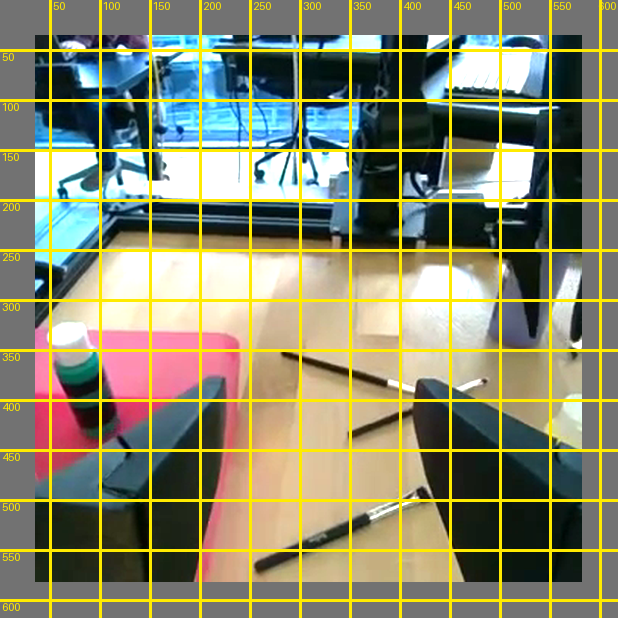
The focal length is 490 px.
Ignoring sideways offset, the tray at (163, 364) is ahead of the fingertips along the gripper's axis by 11.1 in.
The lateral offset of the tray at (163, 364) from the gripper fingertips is 4.1 in to the left.
